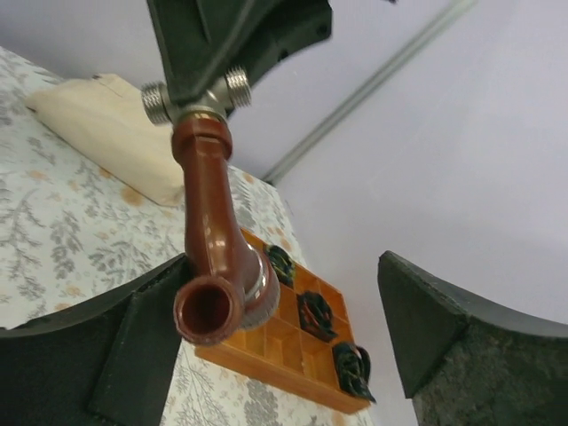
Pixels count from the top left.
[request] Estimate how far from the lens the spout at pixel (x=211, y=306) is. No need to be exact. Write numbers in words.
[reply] ten centimetres
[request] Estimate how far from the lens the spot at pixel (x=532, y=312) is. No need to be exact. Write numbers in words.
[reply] fifty-eight centimetres
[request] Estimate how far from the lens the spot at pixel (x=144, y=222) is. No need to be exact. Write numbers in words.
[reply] fifty-five centimetres
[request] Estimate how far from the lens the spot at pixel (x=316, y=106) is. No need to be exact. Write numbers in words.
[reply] ninety-three centimetres
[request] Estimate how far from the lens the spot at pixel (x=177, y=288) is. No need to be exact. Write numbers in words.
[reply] twelve centimetres
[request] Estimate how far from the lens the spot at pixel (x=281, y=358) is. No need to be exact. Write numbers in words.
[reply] fifty-eight centimetres
